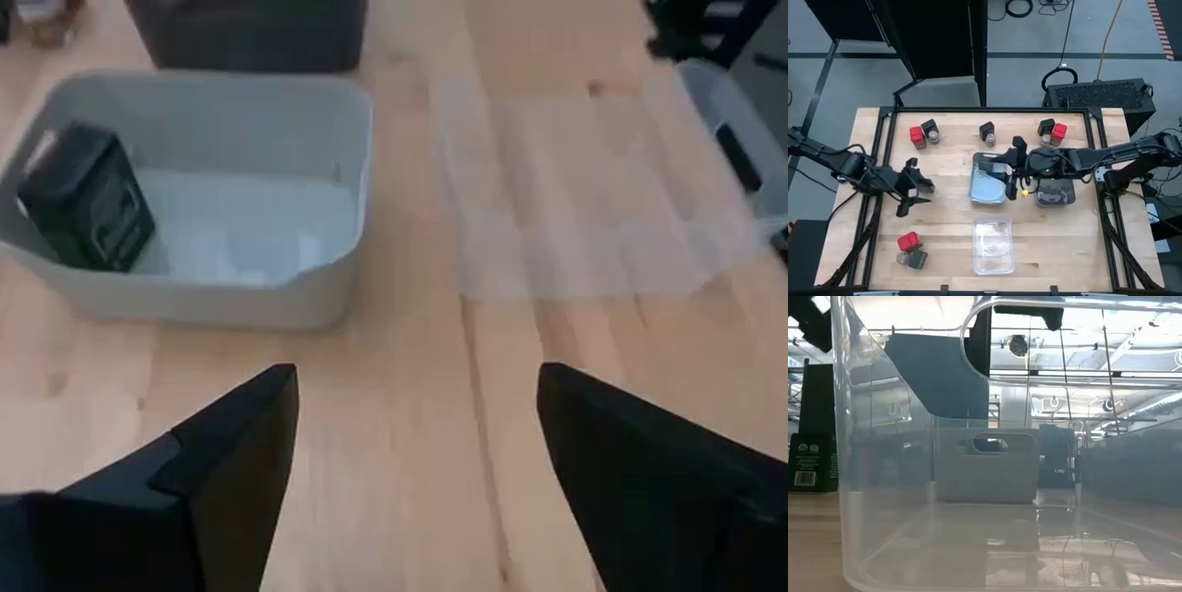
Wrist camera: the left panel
To line up with the pale grey tray @ x=187, y=247, the gripper must shift left.
The left/right gap between the gripper fingers and the dark spice block @ x=83, y=195 measures 157 millimetres to the left.
The TCP, moving up or down in the tool frame to center on the dark spice block @ x=83, y=195, needs to go 14 millimetres up.
